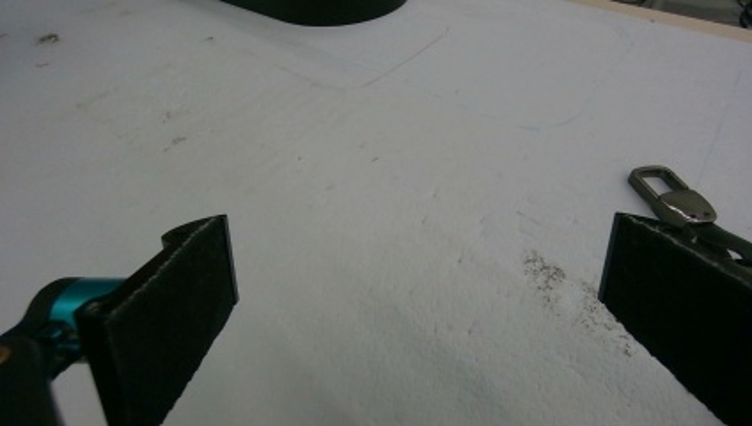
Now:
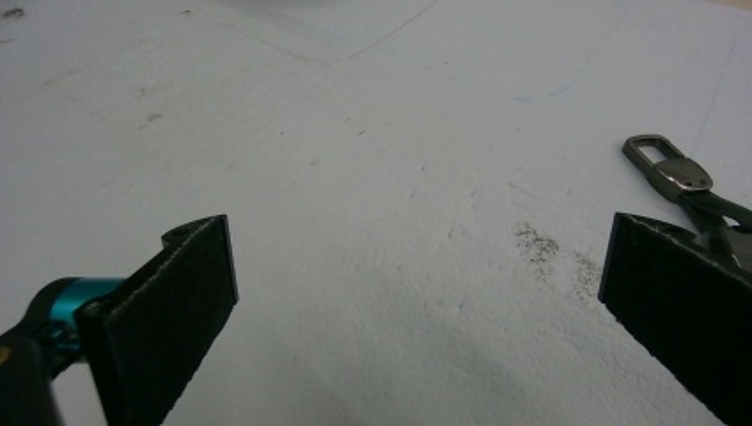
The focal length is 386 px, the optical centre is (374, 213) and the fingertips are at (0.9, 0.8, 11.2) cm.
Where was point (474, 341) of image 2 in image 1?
[482, 366]
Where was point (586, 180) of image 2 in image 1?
[592, 209]
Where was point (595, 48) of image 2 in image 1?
[601, 80]
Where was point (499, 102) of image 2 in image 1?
[508, 131]
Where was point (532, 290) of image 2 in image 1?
[539, 317]
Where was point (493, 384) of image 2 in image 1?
[501, 409]
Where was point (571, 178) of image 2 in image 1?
[578, 207]
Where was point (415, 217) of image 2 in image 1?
[427, 243]
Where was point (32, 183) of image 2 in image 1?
[63, 202]
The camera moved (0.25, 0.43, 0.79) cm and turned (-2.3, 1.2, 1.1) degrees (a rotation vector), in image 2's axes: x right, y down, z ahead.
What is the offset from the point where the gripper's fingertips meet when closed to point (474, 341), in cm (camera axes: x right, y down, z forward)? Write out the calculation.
Same point in image 1: (482, 366)
Lens distortion: small
With the camera's turn undone = (482, 366) rotated by (2.3, -1.2, -1.1) degrees = (475, 346)
Parallax in y = 346 - 341 = 5 px, too small to triangulate
Depth ~ 13.8 cm
Right of the camera = (x - centre x) * depth / focal length = (474 - 374) * 13.8 / 386 = 3.6 cm
Down from the camera = (y - centre y) * depth / focal length = (341 - 213) * 13.8 / 386 = 4.6 cm
Offset = (right, down, depth) - fingertips = (3.6, 4.6, 13.8) - (0.9, 0.8, 11.2) = (2.7, 3.8, 2.6) cm
Would the fingertips close on that exact spot? no
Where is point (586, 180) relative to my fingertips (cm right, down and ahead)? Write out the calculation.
Same point in image 1: (592, 209)
Lens distortion: small
With the camera's turn undone = (592, 209) rotated by (2.3, -1.2, -1.1) degrees = (581, 190)
Parallax in y = 190 - 180 = 10 px
Pixels from centre = 190 - 213 = -23 px
Depth = (focal length * move down - pixels from centre * move ahead) / parallax = (386 * 0.43 - (-23) * 0.79) / 10 = (165.98 - (-18.17)) / 10 = 184.15 / 10 = 18.4 cm
Right of the camera = (x - centre x) * depth / focal length = (586 - 374) * 18.4 / 386 = 10.1 cm
Down from the camera = (y - centre y) * depth / focal length = (180 - 213) * 18.4 / 386 = -1.6 cm
Offset = (right, down, depth) - fingertips = (10.1, -1.6, 18.4) - (0.9, 0.8, 11.2) = (9.2, -2.4, 7.2) cm
Would the fingertips close on that exact spot? no
